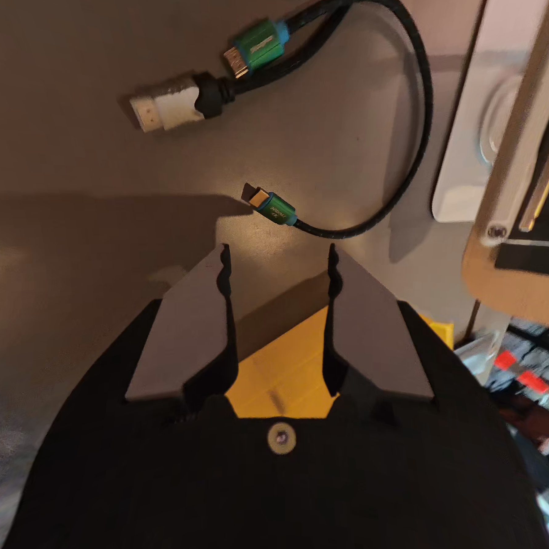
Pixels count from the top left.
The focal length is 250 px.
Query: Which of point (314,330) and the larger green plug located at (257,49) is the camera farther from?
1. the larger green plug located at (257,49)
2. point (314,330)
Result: 2
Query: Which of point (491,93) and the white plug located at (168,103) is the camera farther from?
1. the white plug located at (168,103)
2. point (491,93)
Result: 2
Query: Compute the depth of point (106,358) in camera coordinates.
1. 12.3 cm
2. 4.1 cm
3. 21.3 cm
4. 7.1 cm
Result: 4
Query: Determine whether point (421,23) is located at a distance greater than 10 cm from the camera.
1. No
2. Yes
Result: 2
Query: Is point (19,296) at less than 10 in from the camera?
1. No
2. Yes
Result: 2
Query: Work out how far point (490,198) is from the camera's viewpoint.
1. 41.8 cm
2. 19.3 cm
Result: 2
